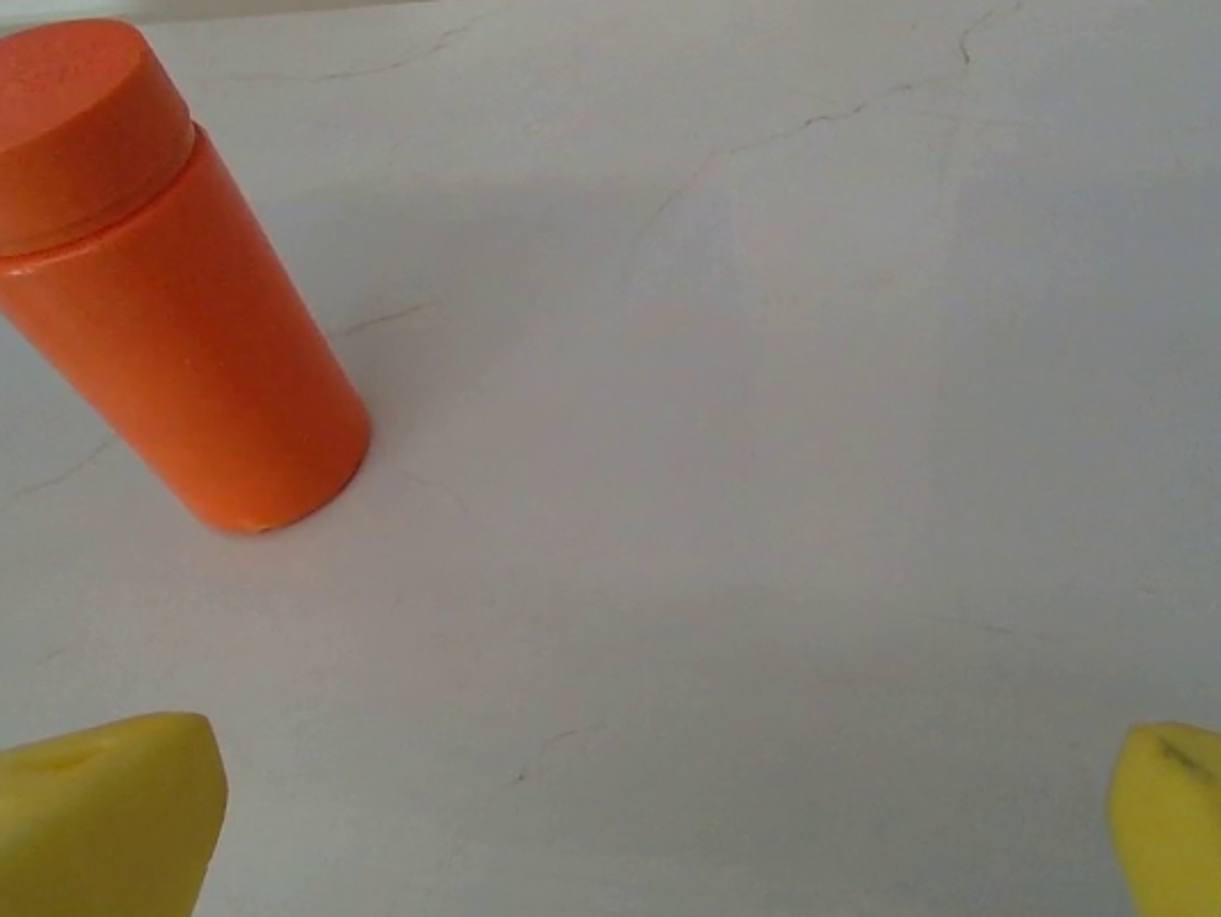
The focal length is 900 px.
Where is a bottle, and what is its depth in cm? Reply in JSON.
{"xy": [85, 202], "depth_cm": 15.7}
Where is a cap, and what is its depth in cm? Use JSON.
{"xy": [58, 126], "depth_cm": 14.9}
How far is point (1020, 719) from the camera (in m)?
0.17
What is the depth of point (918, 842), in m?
0.16
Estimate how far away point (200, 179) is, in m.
0.17
